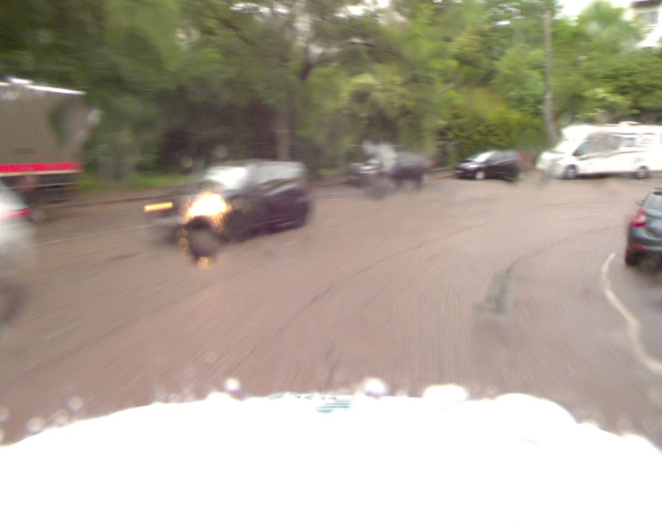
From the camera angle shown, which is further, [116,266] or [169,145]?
[169,145]

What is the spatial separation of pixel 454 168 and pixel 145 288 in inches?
938

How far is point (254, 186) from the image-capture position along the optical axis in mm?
11507

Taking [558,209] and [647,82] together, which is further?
[647,82]

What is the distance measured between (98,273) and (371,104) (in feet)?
84.2

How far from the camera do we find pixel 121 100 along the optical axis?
2758 cm

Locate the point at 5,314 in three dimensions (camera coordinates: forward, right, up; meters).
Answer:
(5.88, -3.30, -0.51)

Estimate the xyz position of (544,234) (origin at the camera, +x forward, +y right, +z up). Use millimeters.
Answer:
(13876, 4943, 670)

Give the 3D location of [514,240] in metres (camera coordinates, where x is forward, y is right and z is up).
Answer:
(12.85, 3.95, 0.51)

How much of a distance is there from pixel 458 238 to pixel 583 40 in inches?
1459

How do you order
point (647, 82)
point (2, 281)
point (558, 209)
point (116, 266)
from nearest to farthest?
point (2, 281) → point (116, 266) → point (558, 209) → point (647, 82)

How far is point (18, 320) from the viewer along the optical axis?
19.1 feet

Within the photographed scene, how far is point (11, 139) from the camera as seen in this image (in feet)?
38.2

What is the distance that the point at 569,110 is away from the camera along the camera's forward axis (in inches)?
1467

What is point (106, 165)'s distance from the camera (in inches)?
774

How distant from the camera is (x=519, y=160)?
29029 mm

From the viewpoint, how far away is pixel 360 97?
104 feet

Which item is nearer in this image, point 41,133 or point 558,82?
point 41,133

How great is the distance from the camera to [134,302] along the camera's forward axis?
633 cm

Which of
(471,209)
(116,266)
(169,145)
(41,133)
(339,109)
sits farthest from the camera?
(339,109)

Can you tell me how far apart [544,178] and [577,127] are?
159 inches

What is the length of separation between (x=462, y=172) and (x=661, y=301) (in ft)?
70.2

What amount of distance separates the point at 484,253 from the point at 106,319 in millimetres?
7183
